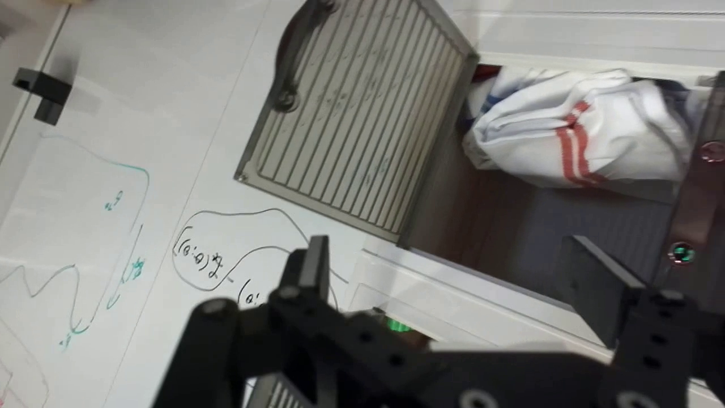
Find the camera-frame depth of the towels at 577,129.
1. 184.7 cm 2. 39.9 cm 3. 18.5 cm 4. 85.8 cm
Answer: 2
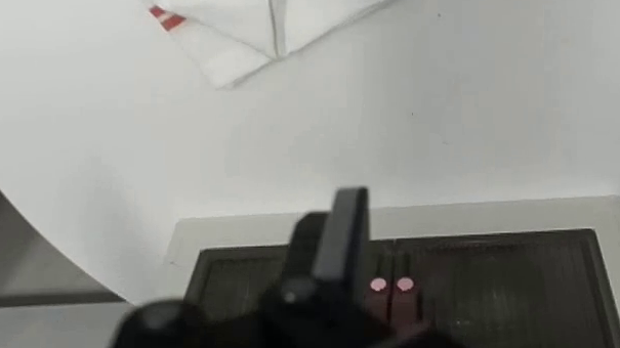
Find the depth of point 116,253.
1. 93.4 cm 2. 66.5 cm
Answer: 1
